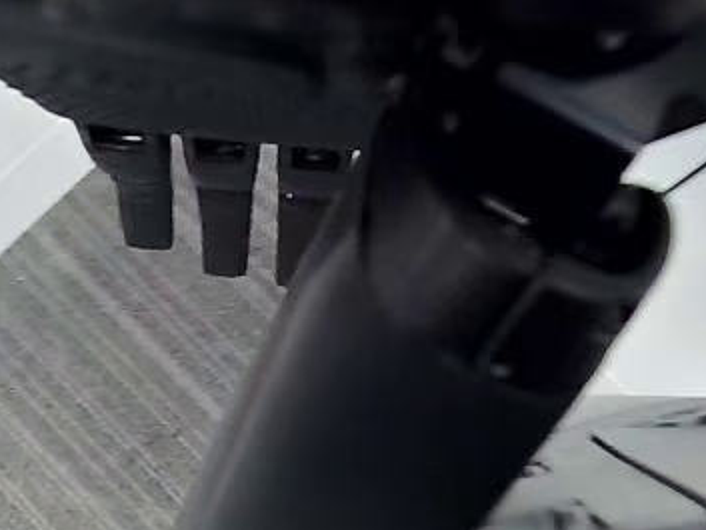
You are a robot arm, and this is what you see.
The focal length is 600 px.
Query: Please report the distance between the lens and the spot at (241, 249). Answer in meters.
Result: Its depth is about 0.151m.
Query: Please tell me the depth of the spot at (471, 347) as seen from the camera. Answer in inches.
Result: I'd say 2.0in.
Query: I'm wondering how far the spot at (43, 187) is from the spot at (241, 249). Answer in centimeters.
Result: roughly 57.4cm
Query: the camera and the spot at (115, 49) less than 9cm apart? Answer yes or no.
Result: yes
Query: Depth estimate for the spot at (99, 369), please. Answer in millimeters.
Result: The depth is 624mm.
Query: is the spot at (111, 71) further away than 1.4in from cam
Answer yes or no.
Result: yes
